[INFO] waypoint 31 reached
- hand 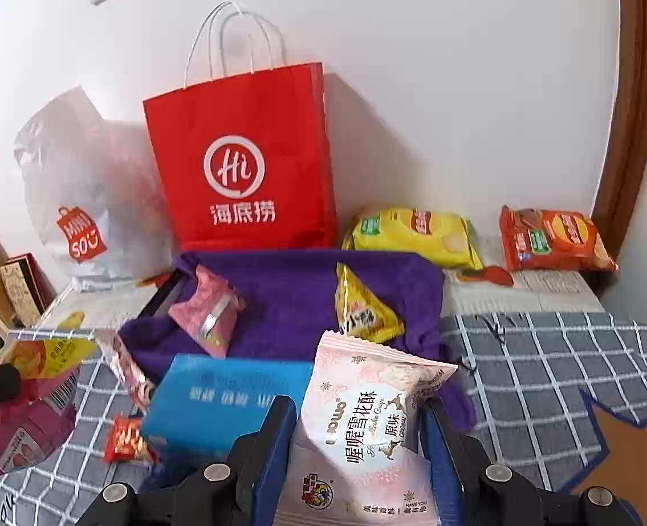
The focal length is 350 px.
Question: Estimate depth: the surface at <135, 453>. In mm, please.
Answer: 242

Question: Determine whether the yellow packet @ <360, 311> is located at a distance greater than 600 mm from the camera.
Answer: Nope

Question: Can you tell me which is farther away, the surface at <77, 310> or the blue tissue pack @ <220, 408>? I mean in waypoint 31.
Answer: surface at <77, 310>

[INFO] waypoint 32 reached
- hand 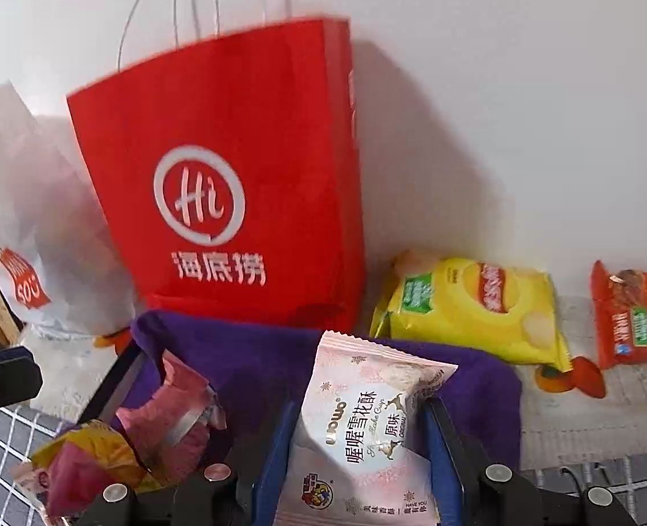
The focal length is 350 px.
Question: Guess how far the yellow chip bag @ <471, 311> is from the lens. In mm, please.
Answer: 286

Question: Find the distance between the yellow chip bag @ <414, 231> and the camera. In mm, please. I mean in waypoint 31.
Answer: 477

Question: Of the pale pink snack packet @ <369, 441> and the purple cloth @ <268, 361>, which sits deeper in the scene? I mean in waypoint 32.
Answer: purple cloth

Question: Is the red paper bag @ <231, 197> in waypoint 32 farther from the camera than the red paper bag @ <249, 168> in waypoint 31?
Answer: Nope

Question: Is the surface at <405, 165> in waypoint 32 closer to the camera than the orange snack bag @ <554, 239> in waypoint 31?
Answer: Yep

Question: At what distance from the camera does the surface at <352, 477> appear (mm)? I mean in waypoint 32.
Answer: 88

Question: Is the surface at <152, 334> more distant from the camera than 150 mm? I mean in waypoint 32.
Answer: Yep

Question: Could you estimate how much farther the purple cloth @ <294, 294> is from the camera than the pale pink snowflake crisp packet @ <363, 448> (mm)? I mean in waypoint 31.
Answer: 345

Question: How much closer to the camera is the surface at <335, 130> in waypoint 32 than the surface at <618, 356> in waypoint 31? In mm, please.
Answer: 76

